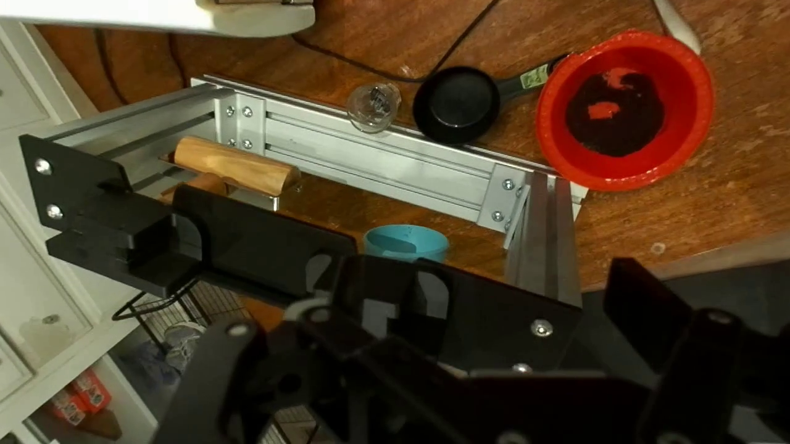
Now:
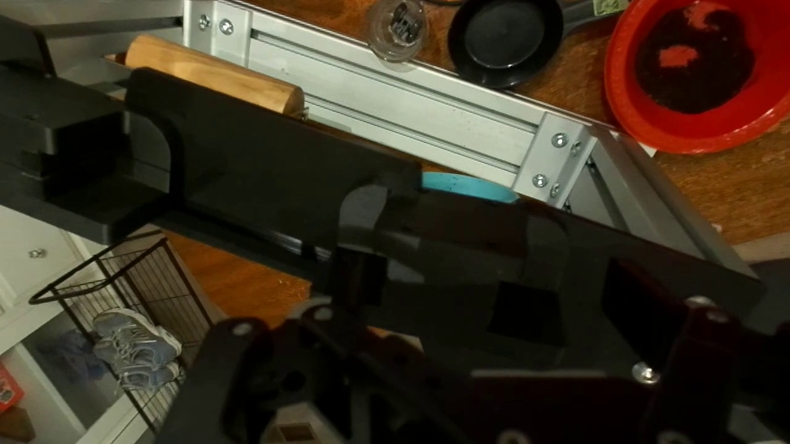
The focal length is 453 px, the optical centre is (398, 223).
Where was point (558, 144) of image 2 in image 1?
[507, 188]
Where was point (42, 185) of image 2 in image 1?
[128, 266]
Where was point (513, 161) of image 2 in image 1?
[476, 201]
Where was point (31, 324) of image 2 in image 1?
[114, 337]
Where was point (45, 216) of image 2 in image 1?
[130, 283]
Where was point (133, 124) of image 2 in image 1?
[178, 221]
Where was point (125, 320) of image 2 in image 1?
[190, 332]
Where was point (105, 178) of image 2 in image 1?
[163, 254]
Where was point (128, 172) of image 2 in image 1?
[176, 249]
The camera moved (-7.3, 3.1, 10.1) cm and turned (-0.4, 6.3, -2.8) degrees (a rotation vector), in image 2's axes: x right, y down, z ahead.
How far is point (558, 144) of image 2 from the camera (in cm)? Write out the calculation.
In image 1: (507, 188)
Lens distortion: small
Without the rotation = (507, 188) rotated by (0.4, -6.3, 2.8) degrees = (457, 190)
Shift in x = 457 - 558 = -101 px
Pixels from centre = 457 - 398 = 59 px
Depth = (focal length · move right - pixels from centre · move ahead) / shift = (453 · (-7.3) - 59 · 10.1) / (-101) = (-3306.9 - 595.9) / (-101) = -3902.8 / (-101) = 38.6 cm
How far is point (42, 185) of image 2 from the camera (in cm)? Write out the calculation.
In image 1: (128, 266)
Lens distortion: small
Without the rotation = (128, 266) rotated by (0.4, -6.3, 2.8) degrees = (54, 250)
Shift in y = 250 - 185 = 65 px
Pixels from centre = 250 - 223 = 27 px
Depth = (focal length · move down - pixels from centre · move ahead) / shift = (453 · 3.1 - 27 · 10.1) / 65 = (1404.3 - 272.7) / 65 = 1131.6 / 65 = 17.4 cm
